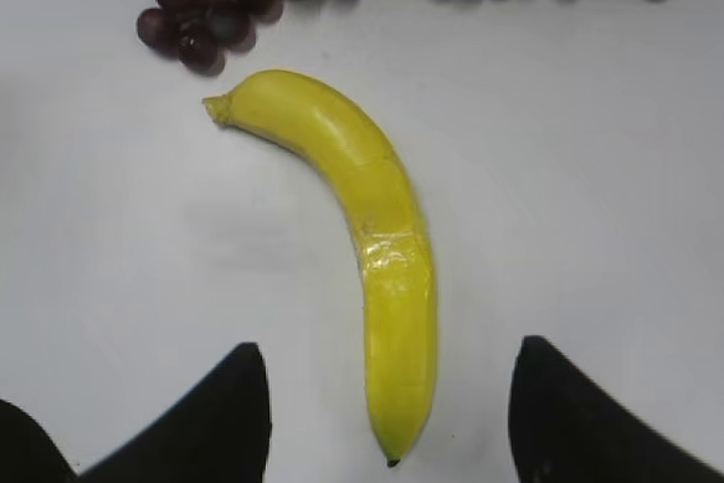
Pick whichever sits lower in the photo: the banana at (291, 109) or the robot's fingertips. The robot's fingertips.
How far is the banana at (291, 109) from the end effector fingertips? Approximately 17.6 cm.
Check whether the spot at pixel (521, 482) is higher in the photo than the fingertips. No.
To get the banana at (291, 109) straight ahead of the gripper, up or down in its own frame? Up.
